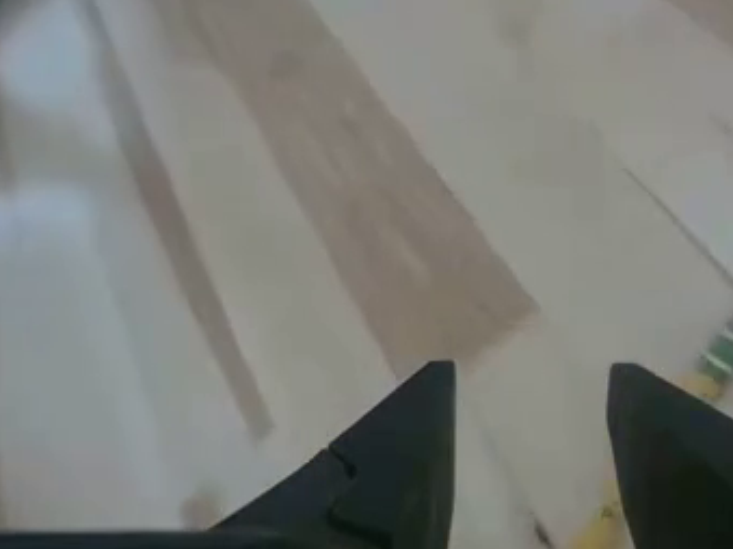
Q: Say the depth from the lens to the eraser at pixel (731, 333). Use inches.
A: Roughly 6.3 inches from the viewpoint.
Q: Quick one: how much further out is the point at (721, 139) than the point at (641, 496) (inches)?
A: Roughly 3.5 inches.
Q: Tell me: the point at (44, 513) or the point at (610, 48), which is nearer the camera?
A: Pretty sure it's the point at (610, 48).
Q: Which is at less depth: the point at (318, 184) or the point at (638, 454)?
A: the point at (638, 454)
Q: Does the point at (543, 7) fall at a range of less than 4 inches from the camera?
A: no
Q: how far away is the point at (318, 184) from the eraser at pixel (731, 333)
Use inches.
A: It comes to 5.8 inches.
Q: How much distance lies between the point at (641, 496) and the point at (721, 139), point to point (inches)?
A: Estimated: 4.9 inches.
